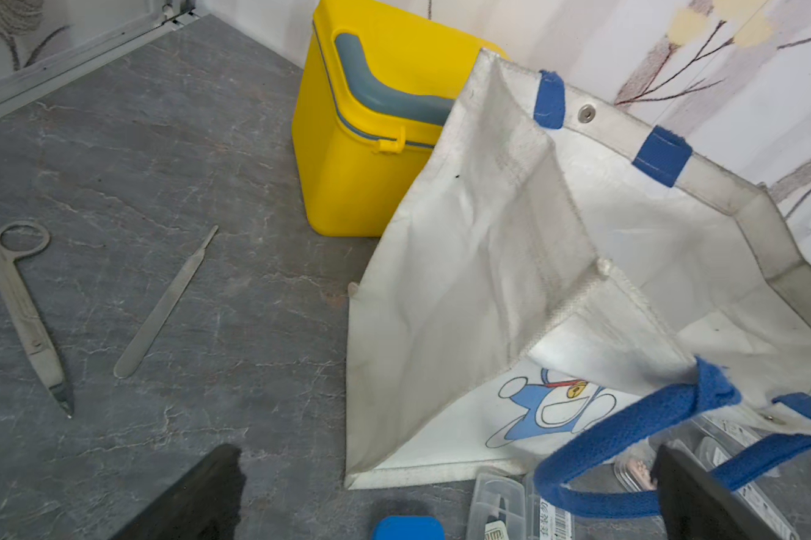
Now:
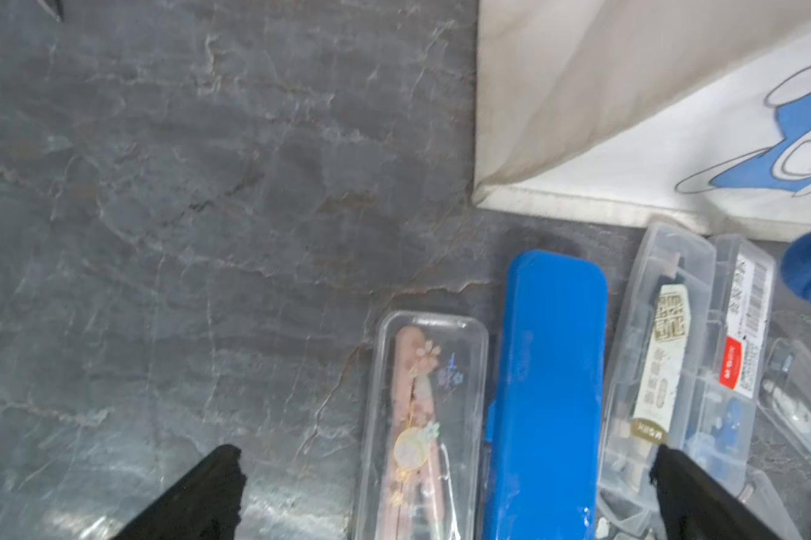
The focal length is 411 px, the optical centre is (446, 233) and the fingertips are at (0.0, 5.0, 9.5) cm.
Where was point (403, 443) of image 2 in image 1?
out of view
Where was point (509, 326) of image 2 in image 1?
out of view
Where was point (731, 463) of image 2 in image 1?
out of view
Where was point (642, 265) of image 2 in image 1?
[473, 511]
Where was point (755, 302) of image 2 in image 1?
[560, 523]
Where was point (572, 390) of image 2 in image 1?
out of view
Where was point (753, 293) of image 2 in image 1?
[557, 515]
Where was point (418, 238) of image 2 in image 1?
[304, 524]
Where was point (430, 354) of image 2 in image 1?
out of view
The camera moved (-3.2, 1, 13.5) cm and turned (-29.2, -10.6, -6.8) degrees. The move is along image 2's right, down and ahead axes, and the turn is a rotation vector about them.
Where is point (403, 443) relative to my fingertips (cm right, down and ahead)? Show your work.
Same point in image 1: out of view, so can't triangulate
Depth ≈ 15.5 cm
Right of the camera ≈ -1.7 cm
Down from the camera ≈ 7.5 cm
Offset = (right, down, depth) − fingertips = (-1.7, 7.5, 15.5) − (0.0, 5.0, 9.5) = (-1.7, 2.5, 6.0) cm
Between the fingers? no
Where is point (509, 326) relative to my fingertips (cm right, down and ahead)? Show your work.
Same point in image 1: out of view, so can't triangulate
Depth ≈ 17.5 cm
Right of the camera ≈ 2.6 cm
Down from the camera ≈ 3.7 cm
Offset = (right, down, depth) − fingertips = (2.6, 3.7, 17.5) − (0.0, 5.0, 9.5) = (2.6, -1.3, 8.0) cm
Between the fingers? no
